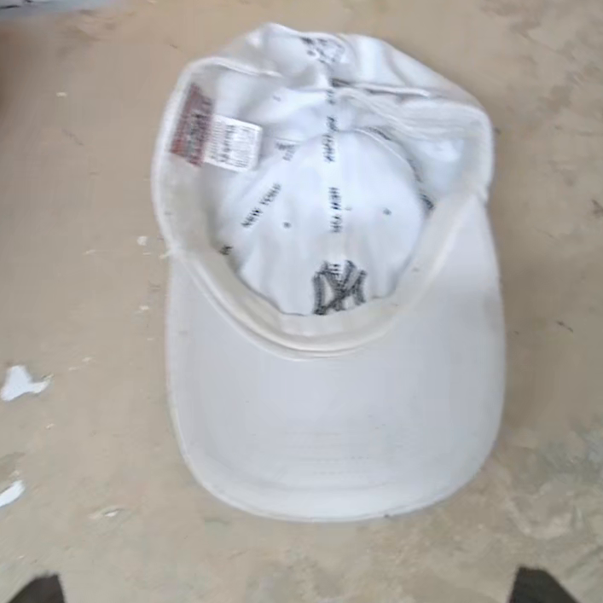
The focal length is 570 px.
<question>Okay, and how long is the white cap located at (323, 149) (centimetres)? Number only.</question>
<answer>26.8</answer>
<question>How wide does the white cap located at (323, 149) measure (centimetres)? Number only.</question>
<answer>16.5</answer>
